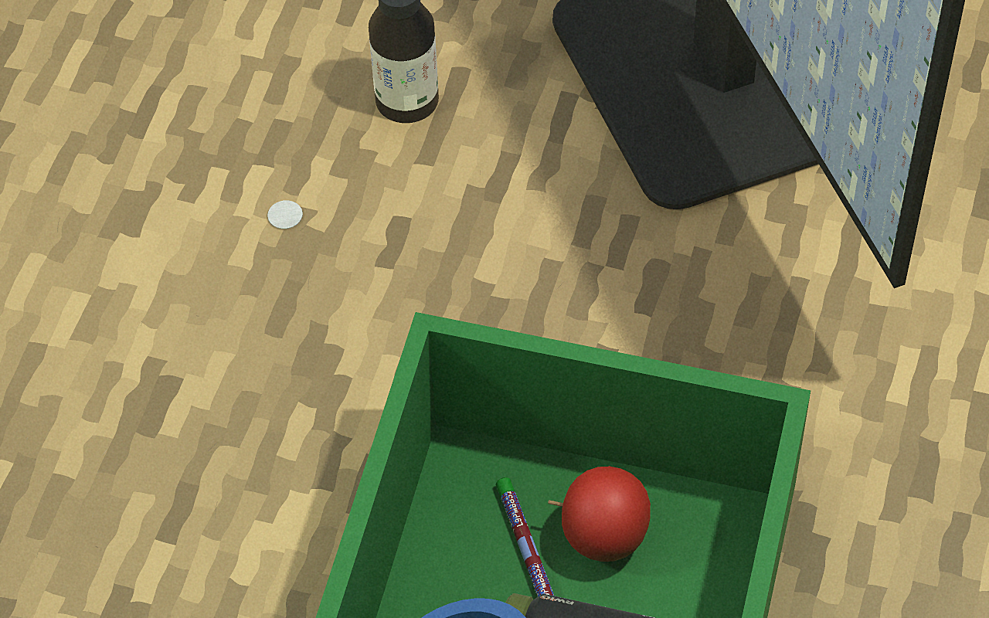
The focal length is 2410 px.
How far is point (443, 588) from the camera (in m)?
1.583
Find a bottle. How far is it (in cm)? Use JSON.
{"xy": [403, 60], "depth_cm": 174.8}
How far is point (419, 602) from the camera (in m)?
1.578
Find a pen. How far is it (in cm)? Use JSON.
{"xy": [524, 537], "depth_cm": 159.2}
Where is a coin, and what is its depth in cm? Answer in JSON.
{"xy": [285, 215], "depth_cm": 175.9}
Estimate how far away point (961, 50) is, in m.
1.837
